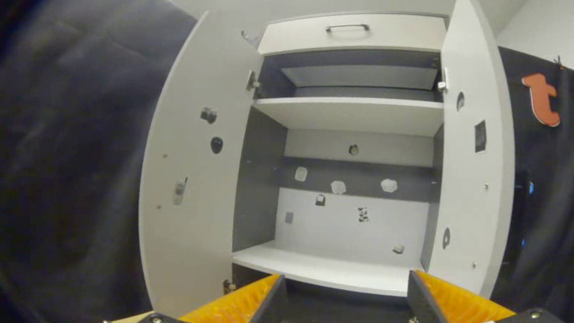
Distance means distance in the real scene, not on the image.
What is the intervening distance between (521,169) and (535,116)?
27.2 cm

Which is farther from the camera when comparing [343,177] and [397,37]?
[343,177]

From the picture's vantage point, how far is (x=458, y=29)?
279 millimetres

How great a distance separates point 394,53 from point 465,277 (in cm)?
56.8

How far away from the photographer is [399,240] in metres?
0.678

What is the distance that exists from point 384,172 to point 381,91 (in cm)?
32.1

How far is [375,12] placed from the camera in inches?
20.67

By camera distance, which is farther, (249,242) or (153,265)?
(249,242)

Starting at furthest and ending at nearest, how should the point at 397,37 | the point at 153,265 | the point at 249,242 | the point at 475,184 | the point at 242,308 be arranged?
the point at 249,242 > the point at 397,37 > the point at 153,265 > the point at 475,184 > the point at 242,308

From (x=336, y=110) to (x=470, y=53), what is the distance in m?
0.384

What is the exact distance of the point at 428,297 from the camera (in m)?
0.088

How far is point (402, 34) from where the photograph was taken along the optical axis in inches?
18.75

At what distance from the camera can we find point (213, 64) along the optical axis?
1.518 feet

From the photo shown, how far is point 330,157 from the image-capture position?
79.5cm

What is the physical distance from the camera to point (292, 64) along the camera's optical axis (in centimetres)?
67.7

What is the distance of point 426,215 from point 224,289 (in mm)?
656

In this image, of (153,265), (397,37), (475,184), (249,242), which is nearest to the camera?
(475,184)

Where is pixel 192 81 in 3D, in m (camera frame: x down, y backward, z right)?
(-0.175, -0.420, -0.191)

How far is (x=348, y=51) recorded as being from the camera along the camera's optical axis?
0.548m

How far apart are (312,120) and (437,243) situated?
1.724ft

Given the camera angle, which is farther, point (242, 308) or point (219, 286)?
point (219, 286)

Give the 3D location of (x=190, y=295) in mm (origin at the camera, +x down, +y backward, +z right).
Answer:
(308, -406, -226)

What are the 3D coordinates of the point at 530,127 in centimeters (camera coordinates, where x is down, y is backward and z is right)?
(-17.6, -54.0, 89.4)
